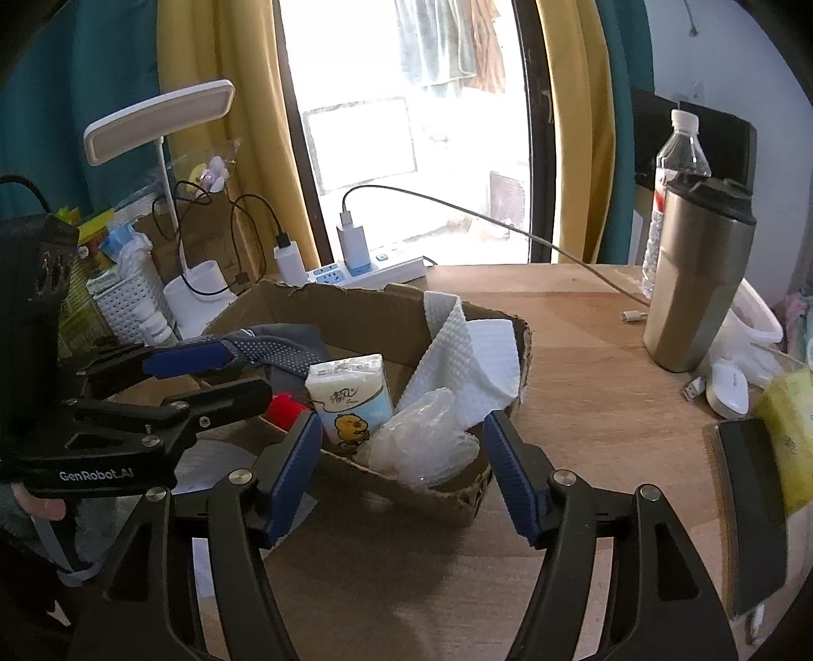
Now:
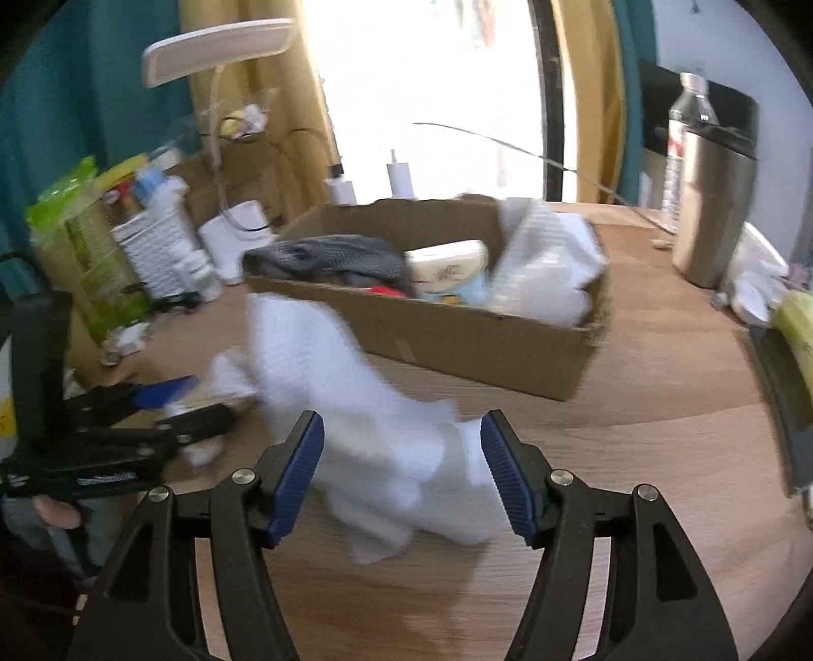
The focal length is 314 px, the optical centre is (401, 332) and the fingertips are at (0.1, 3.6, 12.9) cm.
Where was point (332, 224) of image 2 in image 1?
[273, 302]
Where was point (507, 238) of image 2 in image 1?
[429, 341]
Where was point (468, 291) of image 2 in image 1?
[368, 410]
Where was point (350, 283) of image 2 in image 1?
[272, 380]
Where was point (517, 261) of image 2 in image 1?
[423, 380]
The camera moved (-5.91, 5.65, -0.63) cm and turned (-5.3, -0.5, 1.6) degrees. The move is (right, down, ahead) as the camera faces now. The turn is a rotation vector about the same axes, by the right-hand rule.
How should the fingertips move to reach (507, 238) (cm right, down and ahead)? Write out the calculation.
In image 1: (429, 341)
Lens distortion: too large to triangulate
Depth ≈ 23.3 cm
Right of the camera ≈ 8.5 cm
Down from the camera ≈ -7.5 cm
Offset = (right, down, depth) - fingertips = (8.5, -7.5, 23.3) - (0.1, 3.6, 12.9) = (8.4, -11.1, 10.4) cm
Would closing now pinch that exact spot? no
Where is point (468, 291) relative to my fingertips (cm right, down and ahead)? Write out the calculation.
In image 1: (368, 410)
Lens distortion: small
With the camera's turn undone = (368, 410) rotated by (5.3, 0.5, -1.6) degrees = (373, 381)
Disparity in x = 373 - 468 = -95 px
Pixels from centre = 373 - 401 = -28 px
Depth = (focal length · move right - pixels from centre · move ahead) / disparity = (314 · (-5.91) - (-28) · (-0.63)) / (-95) = (-1855.74 - 17.64) / (-95) = -1873.38 / (-95) = 19.7 cm
Right of the camera = (x - centre x) · depth / focal length = (468 - 401) · 19.7 / 314 = 4.2 cm
Down from the camera = (y - centre y) · depth / focal length = (291 - 332) · 19.7 / 314 = -2.6 cm
Offset = (right, down, depth) - fingertips = (4.2, -2.6, 19.7) - (0.1, 3.6, 12.9) = (4.1, -6.2, 6.8) cm
Would closing now pinch that exact spot? no
